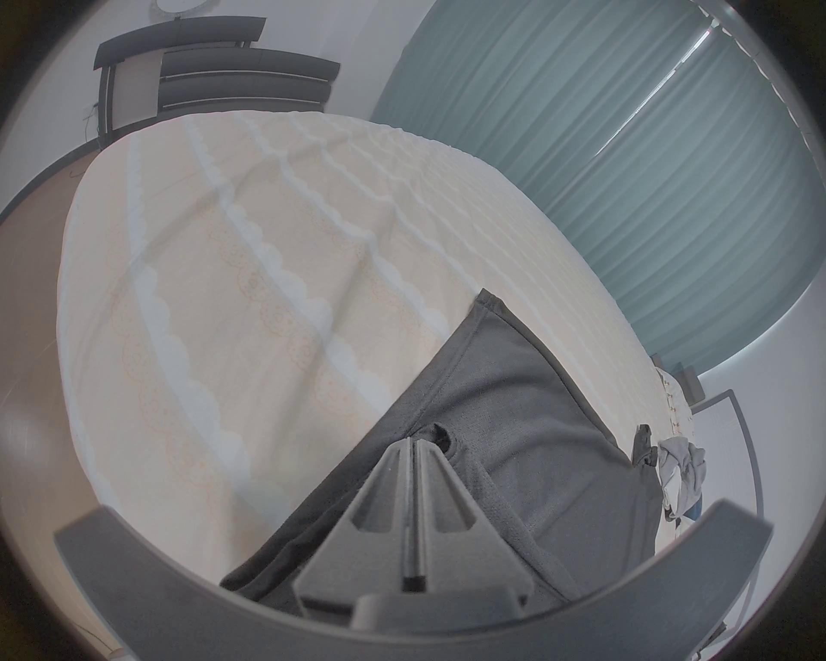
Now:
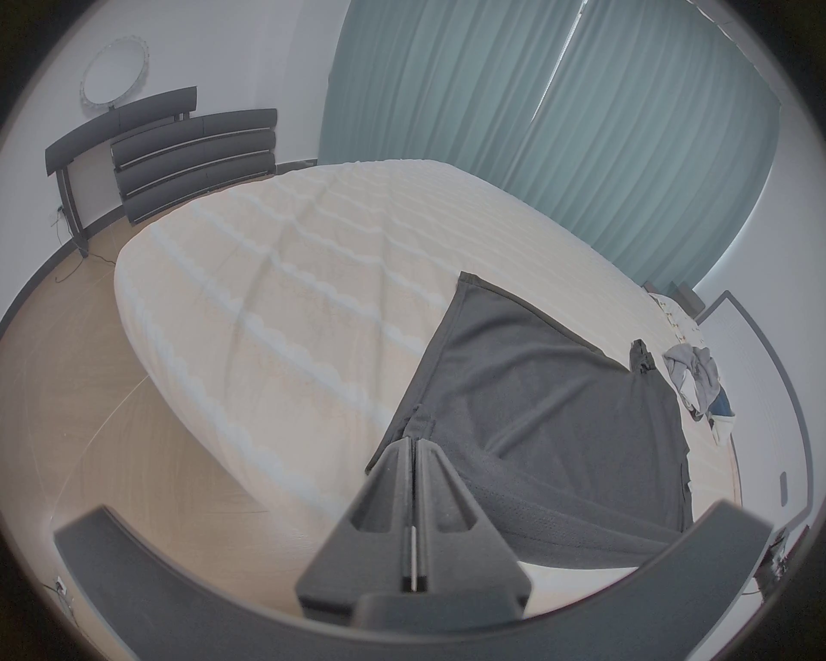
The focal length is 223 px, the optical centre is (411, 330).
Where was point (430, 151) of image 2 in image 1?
[482, 153]
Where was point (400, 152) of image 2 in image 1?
[451, 144]
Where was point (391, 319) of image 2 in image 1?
[349, 334]
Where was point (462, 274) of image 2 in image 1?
[483, 293]
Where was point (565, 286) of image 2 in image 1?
[591, 343]
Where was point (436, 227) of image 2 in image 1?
[465, 222]
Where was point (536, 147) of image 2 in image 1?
[591, 183]
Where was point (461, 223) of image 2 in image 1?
[496, 229]
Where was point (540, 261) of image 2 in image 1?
[571, 303]
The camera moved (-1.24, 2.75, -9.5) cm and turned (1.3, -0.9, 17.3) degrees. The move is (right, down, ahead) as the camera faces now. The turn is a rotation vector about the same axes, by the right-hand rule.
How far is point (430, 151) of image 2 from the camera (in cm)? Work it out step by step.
Match in image 1: (482, 153)
Lens distortion: too large to triangulate
Estimated depth ≈ 136.7 cm
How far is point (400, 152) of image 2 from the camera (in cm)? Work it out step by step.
Match in image 1: (451, 144)
Lens distortion: too large to triangulate
Estimated depth ≈ 146.0 cm
